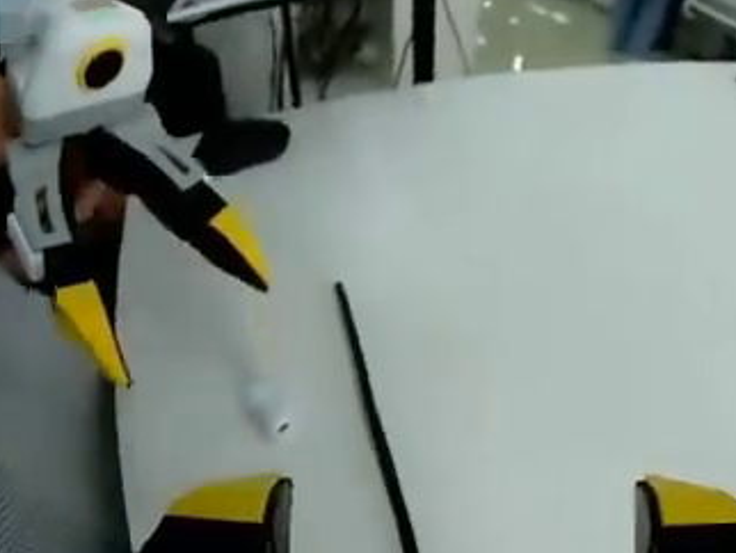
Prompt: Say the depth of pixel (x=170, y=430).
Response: 26.7 cm

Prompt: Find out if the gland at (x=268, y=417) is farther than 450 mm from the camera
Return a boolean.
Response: false

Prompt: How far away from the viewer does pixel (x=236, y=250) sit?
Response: 23.7 cm

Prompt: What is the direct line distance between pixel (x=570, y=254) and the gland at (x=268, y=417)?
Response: 24.6 cm

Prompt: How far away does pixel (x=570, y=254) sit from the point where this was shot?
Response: 34.6 cm

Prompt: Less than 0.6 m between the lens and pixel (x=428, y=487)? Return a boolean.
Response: true

